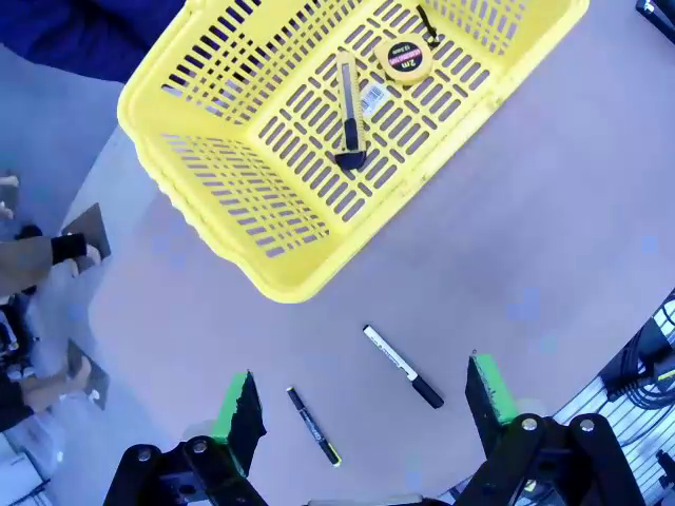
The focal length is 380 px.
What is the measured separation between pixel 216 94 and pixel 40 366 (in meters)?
2.645

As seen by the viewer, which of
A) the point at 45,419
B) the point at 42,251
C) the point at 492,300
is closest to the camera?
the point at 492,300

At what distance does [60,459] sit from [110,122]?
2356mm

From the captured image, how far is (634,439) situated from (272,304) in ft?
2.301

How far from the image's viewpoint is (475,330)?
422mm

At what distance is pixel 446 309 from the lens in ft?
1.406

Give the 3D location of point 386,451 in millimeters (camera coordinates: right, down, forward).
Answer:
(68, 262, 464)

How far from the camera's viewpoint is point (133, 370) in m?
0.565

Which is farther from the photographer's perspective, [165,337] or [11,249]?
[11,249]

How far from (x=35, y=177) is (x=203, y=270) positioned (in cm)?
223.3

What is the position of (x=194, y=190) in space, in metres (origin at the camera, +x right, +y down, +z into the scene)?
(-0.115, -0.054, 0.292)

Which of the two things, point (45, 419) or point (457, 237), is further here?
point (45, 419)

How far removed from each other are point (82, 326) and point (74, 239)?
514 mm

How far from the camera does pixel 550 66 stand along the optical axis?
1.203 ft

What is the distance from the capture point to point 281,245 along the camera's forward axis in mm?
327

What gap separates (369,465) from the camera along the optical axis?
47.1cm

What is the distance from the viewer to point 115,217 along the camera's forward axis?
64.69 inches

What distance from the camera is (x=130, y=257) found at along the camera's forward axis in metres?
0.541

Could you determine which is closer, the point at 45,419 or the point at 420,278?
the point at 420,278

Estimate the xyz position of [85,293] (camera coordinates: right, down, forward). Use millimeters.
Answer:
(-1352, 201, 1749)

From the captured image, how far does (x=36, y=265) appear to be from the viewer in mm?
1354

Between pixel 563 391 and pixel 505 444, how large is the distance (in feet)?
1.359

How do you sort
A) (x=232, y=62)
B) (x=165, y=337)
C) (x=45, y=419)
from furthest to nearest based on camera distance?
(x=45, y=419), (x=165, y=337), (x=232, y=62)
